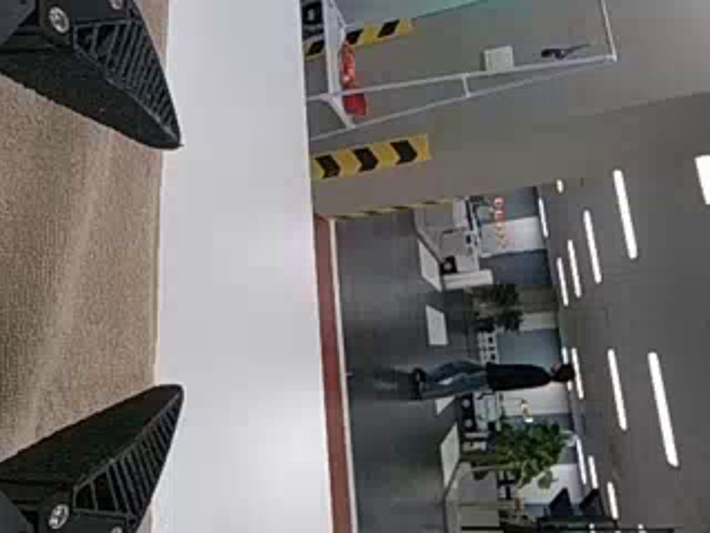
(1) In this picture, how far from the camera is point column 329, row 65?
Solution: 2.03 m.
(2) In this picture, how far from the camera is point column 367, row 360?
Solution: 3.78 m.
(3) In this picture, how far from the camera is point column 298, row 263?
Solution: 0.57 m.
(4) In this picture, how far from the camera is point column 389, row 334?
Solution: 4.56 m.
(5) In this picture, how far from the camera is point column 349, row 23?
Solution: 2.40 m.
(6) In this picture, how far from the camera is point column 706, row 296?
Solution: 3.95 m.
